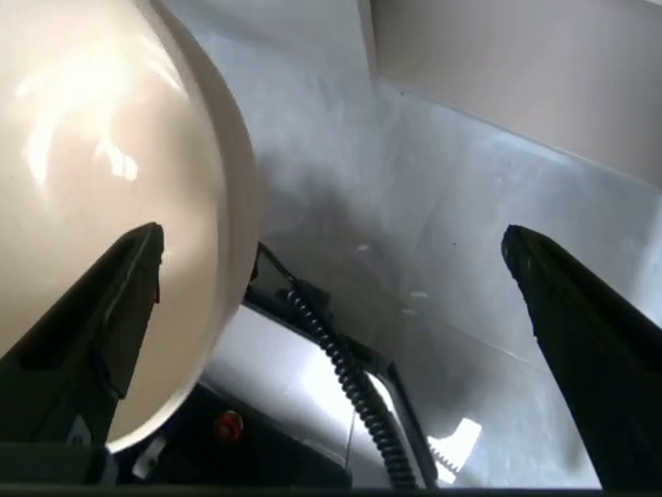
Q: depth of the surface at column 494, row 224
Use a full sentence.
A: From the viewpoint of this photo, the surface at column 494, row 224 is 59.8 cm away.
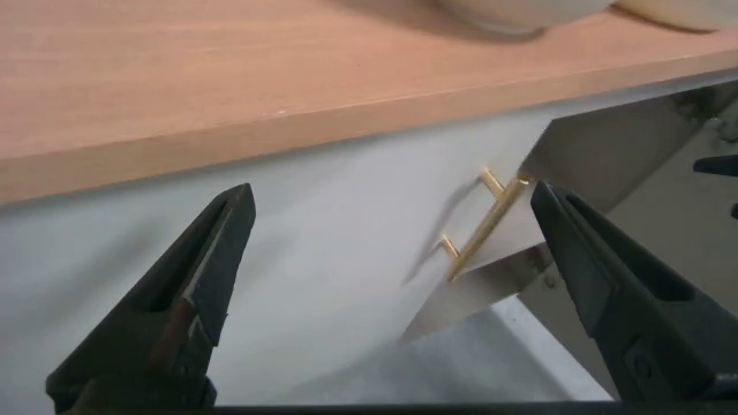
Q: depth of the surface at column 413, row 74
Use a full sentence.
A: From the viewpoint of this photo, the surface at column 413, row 74 is 14.8 cm away.
